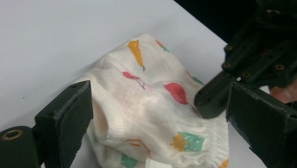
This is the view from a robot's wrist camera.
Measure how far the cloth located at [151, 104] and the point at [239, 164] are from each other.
133 mm
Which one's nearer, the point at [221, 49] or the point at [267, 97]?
the point at [267, 97]
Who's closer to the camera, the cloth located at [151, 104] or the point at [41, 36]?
the cloth located at [151, 104]
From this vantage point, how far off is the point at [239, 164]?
193 mm
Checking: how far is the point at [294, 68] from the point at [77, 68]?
181 mm
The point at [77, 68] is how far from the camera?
167 mm
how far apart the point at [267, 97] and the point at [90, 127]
108 mm
